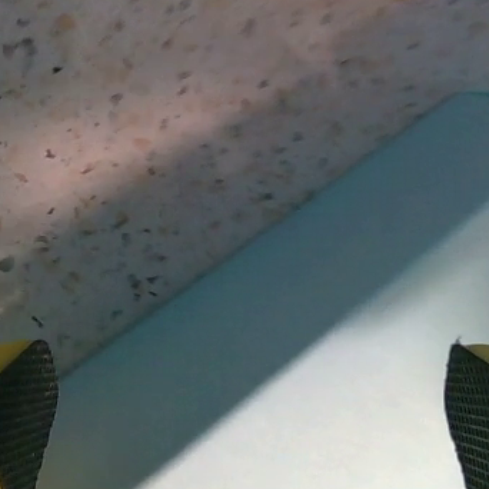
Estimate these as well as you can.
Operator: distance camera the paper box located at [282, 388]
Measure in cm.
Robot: 10
